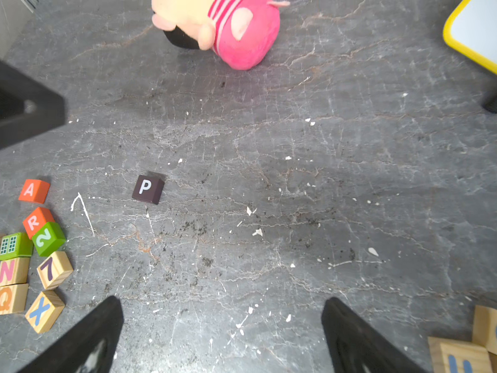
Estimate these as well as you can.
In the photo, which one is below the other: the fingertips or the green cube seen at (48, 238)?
The fingertips.
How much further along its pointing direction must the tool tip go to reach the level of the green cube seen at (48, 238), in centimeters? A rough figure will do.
Approx. 14 centimeters.
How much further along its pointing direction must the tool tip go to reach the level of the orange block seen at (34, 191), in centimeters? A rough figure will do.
Approx. 20 centimeters.
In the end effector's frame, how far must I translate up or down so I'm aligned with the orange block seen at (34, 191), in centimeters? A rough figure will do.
Down: 5 centimeters.
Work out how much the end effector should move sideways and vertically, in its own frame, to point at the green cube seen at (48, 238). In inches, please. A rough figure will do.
Left: 9 inches, then down: 3 inches.
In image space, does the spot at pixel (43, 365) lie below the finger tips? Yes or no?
Yes.
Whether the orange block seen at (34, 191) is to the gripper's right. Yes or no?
No.
